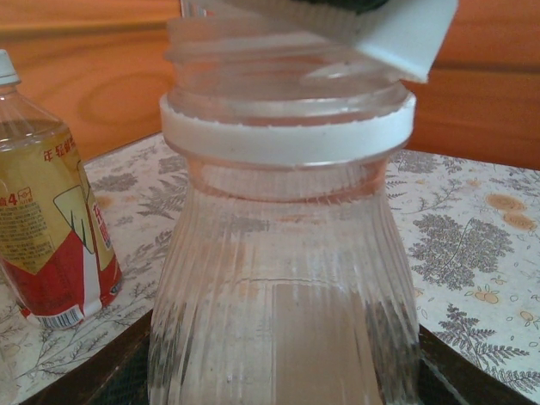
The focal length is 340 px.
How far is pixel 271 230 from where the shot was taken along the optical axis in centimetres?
6.3

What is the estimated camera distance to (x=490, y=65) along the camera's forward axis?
47.2cm

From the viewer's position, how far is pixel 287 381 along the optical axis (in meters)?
0.06

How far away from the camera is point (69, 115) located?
522 millimetres

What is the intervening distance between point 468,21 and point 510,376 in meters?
0.46

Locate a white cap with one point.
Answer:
(3,68)

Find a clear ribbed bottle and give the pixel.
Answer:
[285,279]

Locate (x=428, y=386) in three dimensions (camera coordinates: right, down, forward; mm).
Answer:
(29, 33, 60)

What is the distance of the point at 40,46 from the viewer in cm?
46.4

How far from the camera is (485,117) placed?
0.50 m

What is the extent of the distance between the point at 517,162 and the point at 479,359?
0.42 m

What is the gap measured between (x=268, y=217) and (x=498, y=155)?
0.58m

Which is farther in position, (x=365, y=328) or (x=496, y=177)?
(x=496, y=177)

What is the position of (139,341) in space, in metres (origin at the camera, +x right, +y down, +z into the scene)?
(-0.027, 0.029, 0.068)

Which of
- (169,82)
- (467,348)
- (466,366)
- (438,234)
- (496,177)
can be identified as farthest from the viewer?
(169,82)

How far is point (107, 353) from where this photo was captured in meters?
0.06

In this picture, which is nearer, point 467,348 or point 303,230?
point 303,230

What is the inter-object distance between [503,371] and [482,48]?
0.44 meters

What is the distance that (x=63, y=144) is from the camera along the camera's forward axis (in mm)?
204
